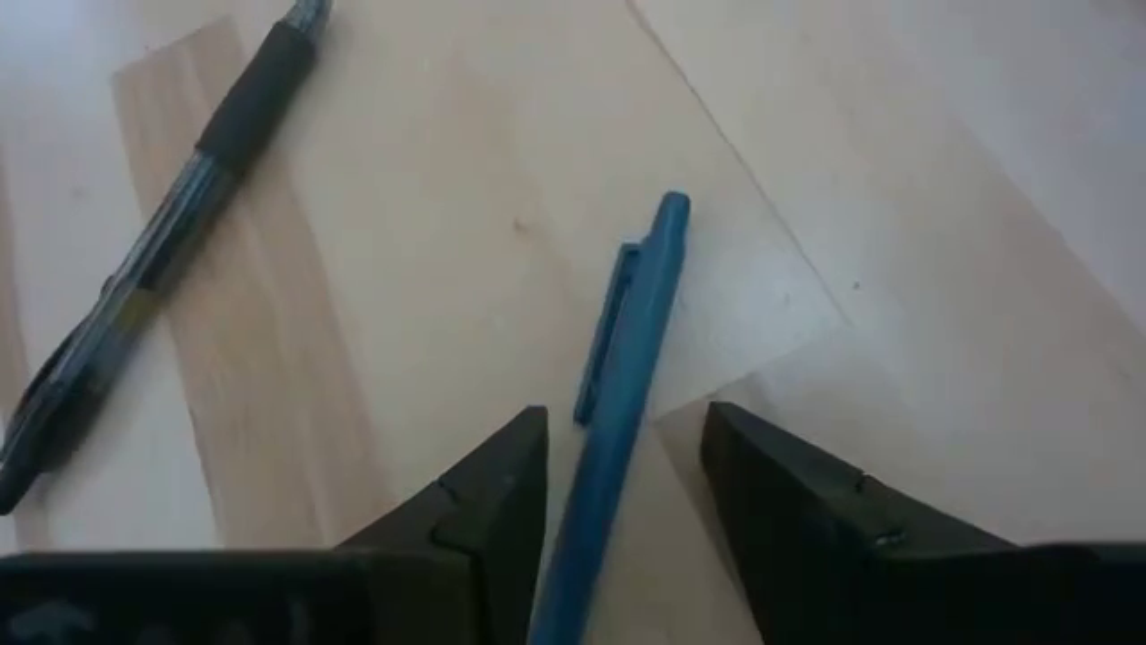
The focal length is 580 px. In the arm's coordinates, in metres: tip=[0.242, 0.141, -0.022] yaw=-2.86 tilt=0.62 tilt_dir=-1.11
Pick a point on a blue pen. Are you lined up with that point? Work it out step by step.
Blue pen: pixel (616, 395)
Spot straight below the gripper: (632, 424)
Error right in the image ≈ -0.002 m
Error up in the image ≈ 0.005 m
Image right, in the arm's axes = (cos(yaw), sin(yaw)) = (cos(-2.86), sin(-2.86)) = (-0.961, -0.278)
Image up, in the arm's axes = (-sin(yaw), cos(yaw)) = (0.278, -0.961)
Move = error right × image right + error up × image up = -0.002 × (-0.961, -0.278) + 0.005 × (0.278, -0.961) = (0.003, -0.004) m
Target = tip + move = (0.242, 0.141) + (0.003, -0.004) = (0.245, 0.137) m
Length of the move = √(0.003² + (-0.004)²) = 0.005 m
Lined up (within 0.02 m)? 0.005 < 0.02, so yes
